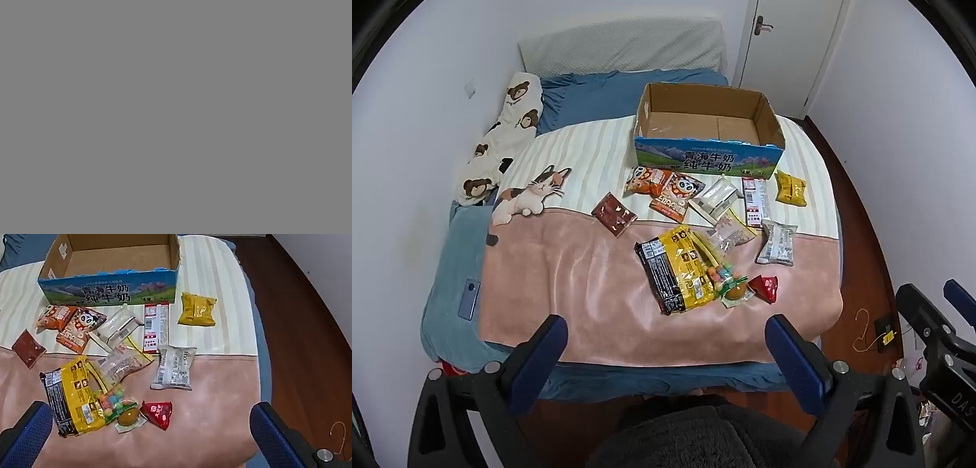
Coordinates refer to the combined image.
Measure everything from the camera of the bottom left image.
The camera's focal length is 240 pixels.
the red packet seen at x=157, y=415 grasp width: 0.050 m
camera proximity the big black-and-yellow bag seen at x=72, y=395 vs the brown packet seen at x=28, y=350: The big black-and-yellow bag
